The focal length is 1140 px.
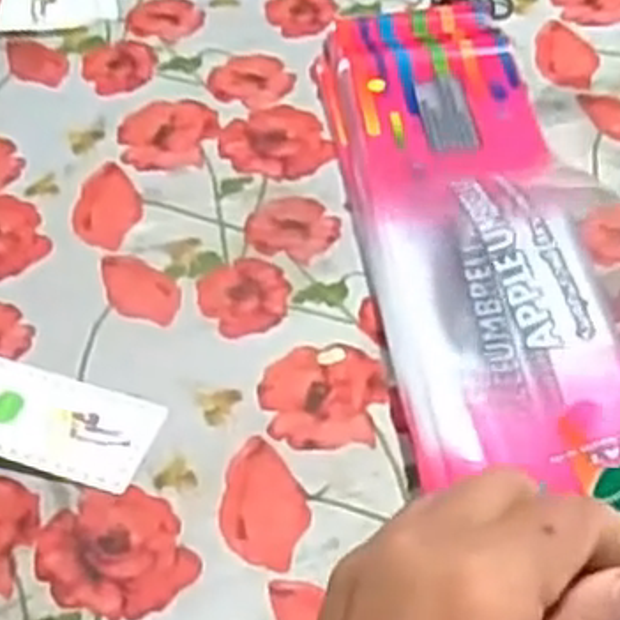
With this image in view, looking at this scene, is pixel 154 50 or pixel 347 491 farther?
pixel 154 50

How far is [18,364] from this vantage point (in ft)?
1.42

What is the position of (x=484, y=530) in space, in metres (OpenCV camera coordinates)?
(0.039, 0.050, 0.252)

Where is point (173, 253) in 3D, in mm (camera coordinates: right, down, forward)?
(-56, -23, 476)

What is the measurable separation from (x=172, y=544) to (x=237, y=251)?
0.461 ft

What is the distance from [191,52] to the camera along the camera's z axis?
1.881 ft

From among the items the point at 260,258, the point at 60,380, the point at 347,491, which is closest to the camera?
the point at 347,491

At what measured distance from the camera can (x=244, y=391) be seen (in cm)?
42.3

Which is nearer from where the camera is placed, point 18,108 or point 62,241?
point 62,241

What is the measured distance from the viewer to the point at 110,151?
526 millimetres

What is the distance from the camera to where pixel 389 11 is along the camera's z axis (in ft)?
1.93

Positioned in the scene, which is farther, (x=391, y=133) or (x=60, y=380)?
(x=391, y=133)

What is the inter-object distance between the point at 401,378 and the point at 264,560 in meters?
0.09

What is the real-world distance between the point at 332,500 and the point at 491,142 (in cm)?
18.7

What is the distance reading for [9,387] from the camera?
42.6 centimetres

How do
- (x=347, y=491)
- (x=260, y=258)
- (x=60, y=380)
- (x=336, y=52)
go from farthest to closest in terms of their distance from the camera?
(x=336, y=52), (x=260, y=258), (x=60, y=380), (x=347, y=491)

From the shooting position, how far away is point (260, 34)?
579 mm

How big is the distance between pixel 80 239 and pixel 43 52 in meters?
0.14

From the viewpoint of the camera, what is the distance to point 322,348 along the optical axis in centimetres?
43.4

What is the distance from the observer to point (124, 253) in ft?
1.57

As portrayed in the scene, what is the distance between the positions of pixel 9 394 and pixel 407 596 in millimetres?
227

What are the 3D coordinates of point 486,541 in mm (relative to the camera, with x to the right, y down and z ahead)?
(39, 51, 248)

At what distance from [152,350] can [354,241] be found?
95 millimetres
